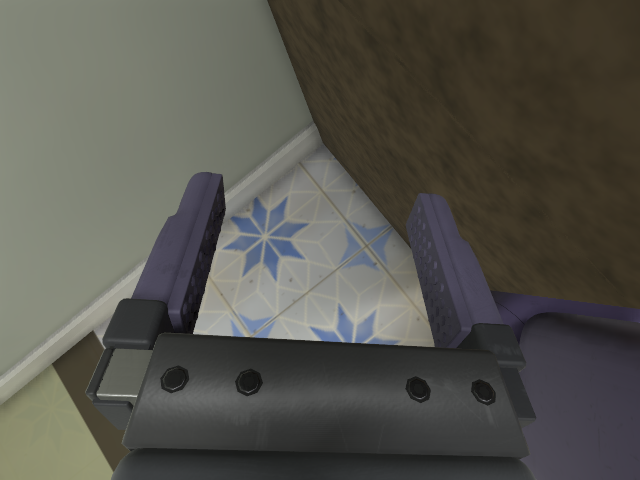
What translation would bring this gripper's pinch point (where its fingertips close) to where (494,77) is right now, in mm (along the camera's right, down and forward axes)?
(83, -63, 38)

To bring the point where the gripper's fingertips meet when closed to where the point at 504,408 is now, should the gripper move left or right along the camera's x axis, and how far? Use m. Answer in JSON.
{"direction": "right", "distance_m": 0.034}

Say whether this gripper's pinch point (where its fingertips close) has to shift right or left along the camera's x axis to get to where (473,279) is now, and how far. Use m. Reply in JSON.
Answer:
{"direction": "right", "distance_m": 0.043}

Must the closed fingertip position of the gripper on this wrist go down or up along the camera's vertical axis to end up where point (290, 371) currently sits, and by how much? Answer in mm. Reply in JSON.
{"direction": "down", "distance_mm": 39}

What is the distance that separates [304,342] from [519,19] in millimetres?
146

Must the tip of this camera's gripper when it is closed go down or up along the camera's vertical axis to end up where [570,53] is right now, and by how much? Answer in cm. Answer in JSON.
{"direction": "up", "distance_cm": 5.2}

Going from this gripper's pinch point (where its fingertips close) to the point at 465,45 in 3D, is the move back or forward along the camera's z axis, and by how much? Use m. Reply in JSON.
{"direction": "forward", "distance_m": 0.040}

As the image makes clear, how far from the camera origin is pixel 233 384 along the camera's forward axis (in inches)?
2.47

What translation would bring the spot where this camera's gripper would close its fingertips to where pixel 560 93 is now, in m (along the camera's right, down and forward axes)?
(0.096, -0.044, 0.011)

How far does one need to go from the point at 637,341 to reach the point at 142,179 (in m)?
0.65

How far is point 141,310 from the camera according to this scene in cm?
7.8

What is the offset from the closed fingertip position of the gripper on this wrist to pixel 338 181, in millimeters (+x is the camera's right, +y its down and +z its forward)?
(43, -123, 699)

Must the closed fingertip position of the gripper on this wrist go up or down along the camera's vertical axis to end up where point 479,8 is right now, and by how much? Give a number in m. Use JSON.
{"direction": "up", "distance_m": 0.082}

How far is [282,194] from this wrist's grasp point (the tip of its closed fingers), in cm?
72.8

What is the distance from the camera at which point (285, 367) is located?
66 millimetres

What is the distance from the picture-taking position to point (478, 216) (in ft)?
1.01

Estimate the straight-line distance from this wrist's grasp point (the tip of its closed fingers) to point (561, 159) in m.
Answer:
0.12

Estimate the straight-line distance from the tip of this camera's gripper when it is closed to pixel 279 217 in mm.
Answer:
719

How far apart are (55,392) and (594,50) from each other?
45.79 inches

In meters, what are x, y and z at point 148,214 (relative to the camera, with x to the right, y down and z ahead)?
(-0.312, -0.046, 0.639)
